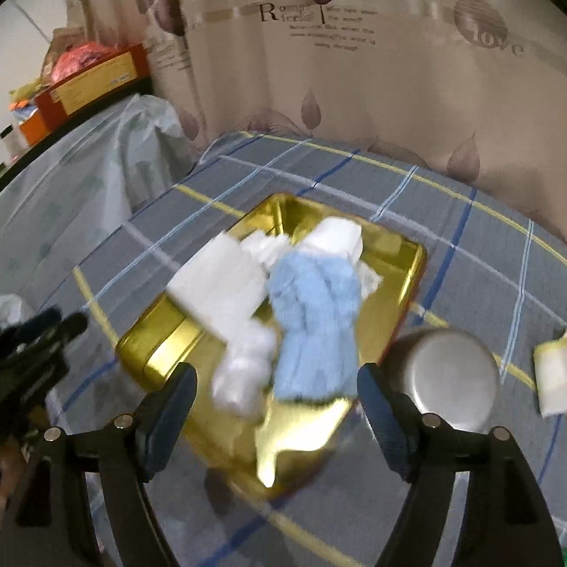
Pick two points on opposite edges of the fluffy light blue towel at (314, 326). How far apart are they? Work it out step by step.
True size ≈ 10.4 cm
Endpoints: (314, 256), (314, 401)
Size in the image = 401 - 256 = 145 px
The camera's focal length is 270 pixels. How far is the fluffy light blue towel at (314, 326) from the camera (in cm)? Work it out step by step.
Depth = focal length * true size / size in the image = 270 * 10.4 / 145 = 19.4 cm
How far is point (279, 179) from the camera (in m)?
0.377
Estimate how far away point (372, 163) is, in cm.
37.6
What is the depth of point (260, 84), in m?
0.414
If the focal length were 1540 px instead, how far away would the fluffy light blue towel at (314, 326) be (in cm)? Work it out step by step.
Depth = focal length * true size / size in the image = 1540 * 10.4 / 145 = 110.5 cm
